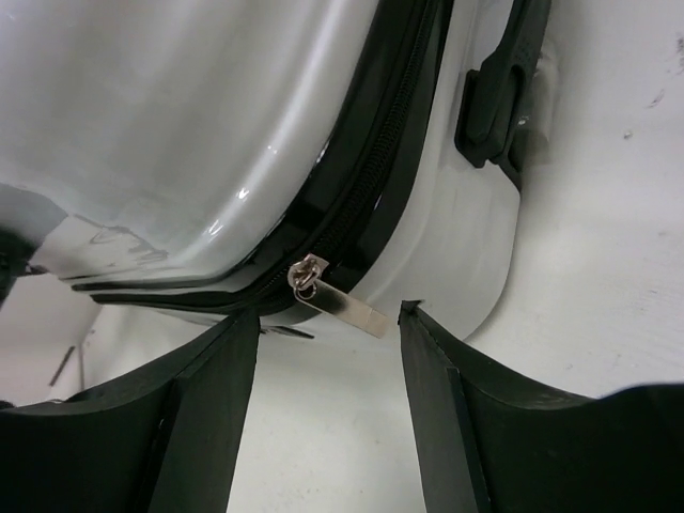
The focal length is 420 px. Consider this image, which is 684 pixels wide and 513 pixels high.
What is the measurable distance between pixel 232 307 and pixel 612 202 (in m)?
0.19

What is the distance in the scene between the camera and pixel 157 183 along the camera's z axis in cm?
12.4

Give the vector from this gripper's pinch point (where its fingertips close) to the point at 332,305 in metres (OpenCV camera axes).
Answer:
(0.001, -0.002, 0.009)

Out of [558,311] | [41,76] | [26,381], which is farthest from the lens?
[26,381]

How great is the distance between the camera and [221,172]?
124 millimetres

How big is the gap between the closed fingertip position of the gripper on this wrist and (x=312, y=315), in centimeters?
3.0

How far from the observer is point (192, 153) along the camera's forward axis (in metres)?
0.12

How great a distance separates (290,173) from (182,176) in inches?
1.24

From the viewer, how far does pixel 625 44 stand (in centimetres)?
24.0

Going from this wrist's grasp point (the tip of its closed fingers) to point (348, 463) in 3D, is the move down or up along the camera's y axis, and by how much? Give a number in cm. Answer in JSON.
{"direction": "down", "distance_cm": 10.5}

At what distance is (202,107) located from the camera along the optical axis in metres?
0.11

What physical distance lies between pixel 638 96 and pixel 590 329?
13.0 cm

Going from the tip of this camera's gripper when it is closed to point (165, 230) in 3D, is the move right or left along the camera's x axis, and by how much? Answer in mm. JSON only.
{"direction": "left", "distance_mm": 54}

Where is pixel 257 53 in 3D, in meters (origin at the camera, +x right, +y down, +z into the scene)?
(-0.023, -0.055, 0.113)

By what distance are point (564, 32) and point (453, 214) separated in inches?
7.43

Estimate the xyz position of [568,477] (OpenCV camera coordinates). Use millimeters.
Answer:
(24, 23, 44)

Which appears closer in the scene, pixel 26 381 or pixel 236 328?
pixel 236 328

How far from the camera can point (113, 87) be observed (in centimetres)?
10.5

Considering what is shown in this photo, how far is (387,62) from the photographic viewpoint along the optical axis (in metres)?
0.14

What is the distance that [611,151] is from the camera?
0.722ft

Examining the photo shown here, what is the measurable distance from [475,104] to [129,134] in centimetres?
14.5

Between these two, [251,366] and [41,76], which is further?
[251,366]

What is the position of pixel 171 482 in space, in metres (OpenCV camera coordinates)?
(-0.031, 0.040, 0.075)

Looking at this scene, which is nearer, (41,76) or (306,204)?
(41,76)

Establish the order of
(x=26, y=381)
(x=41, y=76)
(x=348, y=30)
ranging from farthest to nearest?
(x=26, y=381) → (x=348, y=30) → (x=41, y=76)

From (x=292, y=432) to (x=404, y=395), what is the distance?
102 mm

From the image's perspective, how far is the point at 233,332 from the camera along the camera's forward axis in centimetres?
11.5
